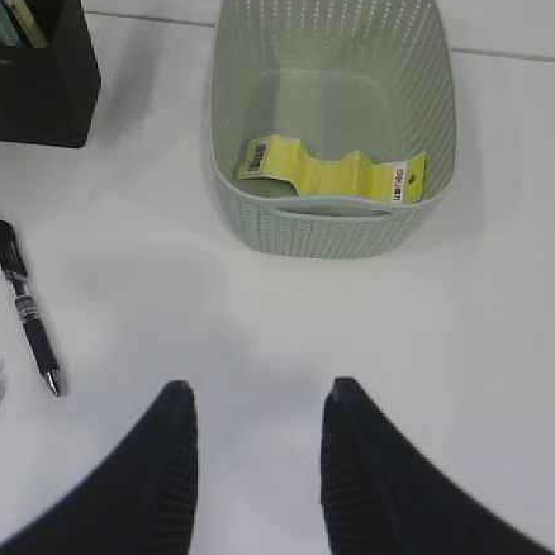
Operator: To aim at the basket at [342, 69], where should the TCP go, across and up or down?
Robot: Right 8.0 centimetres, up 0.8 centimetres
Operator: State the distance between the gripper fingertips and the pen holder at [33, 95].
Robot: About 37.6 centimetres
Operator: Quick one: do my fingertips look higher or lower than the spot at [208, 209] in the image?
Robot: Lower
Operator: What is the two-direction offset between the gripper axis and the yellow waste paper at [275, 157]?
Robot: Right 2.0 centimetres, down 4.2 centimetres
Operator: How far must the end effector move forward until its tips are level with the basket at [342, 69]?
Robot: About 43.7 centimetres
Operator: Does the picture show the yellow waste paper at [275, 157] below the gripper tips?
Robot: No
